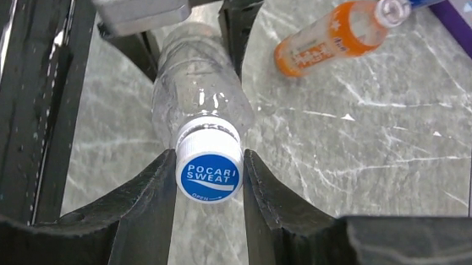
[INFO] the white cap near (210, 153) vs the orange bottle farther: The orange bottle
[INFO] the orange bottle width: 56mm
